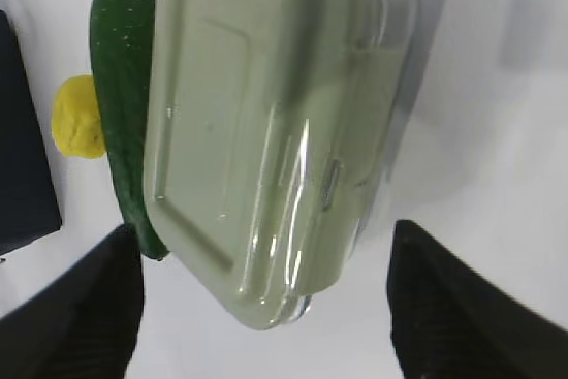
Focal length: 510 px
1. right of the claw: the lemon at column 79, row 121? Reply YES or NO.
NO.
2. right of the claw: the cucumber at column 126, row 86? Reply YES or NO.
NO.
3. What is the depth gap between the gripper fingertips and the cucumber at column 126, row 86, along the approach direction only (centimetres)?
16.9cm.
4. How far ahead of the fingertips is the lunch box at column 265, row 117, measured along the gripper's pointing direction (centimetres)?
4.3cm.
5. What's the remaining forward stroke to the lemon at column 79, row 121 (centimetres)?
21.8cm.
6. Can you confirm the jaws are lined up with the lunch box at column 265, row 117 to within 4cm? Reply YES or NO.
YES.
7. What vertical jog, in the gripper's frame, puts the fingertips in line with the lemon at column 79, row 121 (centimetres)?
Down 4.9cm.
